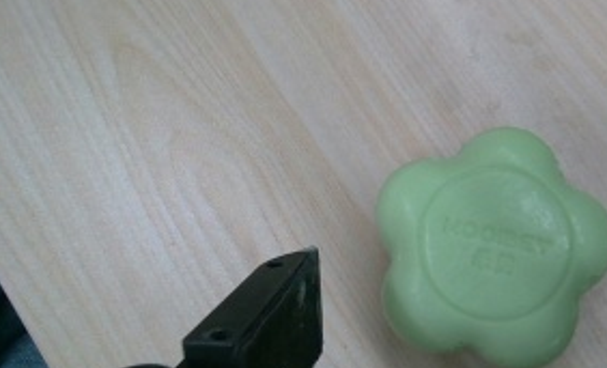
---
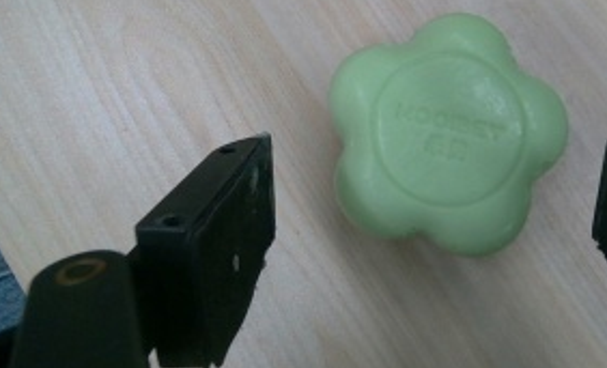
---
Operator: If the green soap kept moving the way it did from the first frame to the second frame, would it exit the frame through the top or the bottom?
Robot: the top
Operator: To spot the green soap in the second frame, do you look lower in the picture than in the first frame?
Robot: no
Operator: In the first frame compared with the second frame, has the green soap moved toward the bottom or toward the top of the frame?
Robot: toward the bottom
